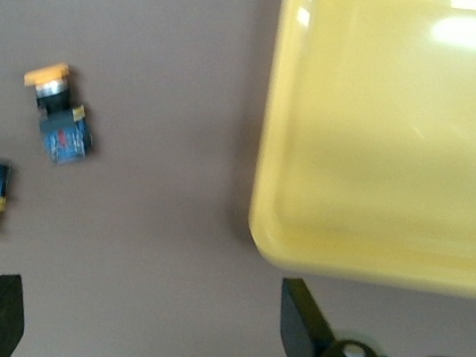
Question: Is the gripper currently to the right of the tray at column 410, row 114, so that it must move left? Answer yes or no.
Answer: no

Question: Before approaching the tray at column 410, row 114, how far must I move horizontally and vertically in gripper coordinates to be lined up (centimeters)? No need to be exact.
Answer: 20 to the right, 5 up

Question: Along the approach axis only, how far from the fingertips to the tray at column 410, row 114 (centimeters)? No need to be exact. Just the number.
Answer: 21

